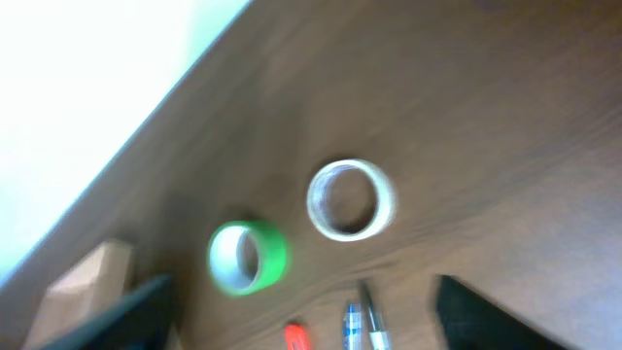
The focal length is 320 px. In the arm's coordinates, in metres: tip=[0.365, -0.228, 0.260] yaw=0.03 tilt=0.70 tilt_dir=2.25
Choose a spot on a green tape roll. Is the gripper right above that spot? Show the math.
Green tape roll: pixel (236, 281)
Going straight down, the gripper lands at: (423, 232)
Gap right in the picture ≈ -0.229 m
Gap up in the picture ≈ -0.072 m
Picture right, in the arm's axes = (cos(yaw), sin(yaw)) = (cos(0.03), sin(0.03)) = (1.000, 0.030)
Picture up, in the arm's axes = (-sin(yaw), cos(yaw)) = (-0.030, 1.000)
Move = gap right × picture right + gap up × picture up = -0.229 × (1.000, 0.030) + (-0.072) × (-0.030, 1.000) = (-0.227, -0.079) m
New position = tip + move = (0.365, -0.228) + (-0.227, -0.079) = (0.138, -0.307) m
Distance to move = √((-0.227)² + (-0.079)²) = 0.240 m
Lined up (within 0.02 m)? 0.240 ≥ 0.02, so no
